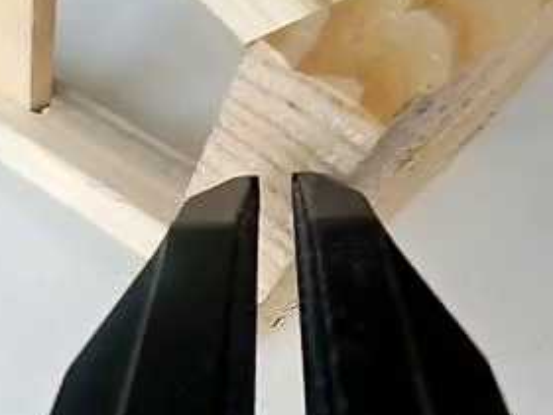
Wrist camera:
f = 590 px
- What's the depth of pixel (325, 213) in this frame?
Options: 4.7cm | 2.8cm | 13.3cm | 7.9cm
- 7.9cm
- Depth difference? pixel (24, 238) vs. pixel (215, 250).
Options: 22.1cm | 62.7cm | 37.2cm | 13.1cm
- 13.1cm
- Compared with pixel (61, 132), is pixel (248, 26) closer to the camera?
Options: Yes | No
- Yes
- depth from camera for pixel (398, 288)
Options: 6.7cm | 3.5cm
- 6.7cm
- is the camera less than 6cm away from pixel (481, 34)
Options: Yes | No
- No
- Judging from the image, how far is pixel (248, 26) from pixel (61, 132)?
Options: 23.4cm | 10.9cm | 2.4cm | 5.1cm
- 10.9cm
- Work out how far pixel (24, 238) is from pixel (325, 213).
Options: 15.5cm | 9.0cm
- 15.5cm
